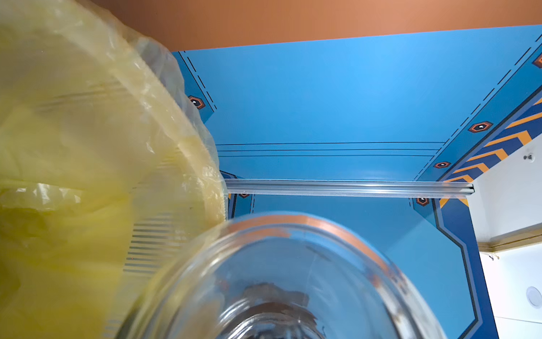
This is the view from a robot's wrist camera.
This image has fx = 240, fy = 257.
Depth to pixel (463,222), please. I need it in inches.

31.3 inches.

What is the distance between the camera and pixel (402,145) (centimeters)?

About 65.3 centimeters.

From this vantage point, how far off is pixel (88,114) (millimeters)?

Around 156 millimeters.

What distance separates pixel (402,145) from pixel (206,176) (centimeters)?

My estimate is 60.6 centimeters.

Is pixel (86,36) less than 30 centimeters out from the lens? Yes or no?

yes

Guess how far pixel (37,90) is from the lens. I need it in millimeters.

That's 134 millimeters.

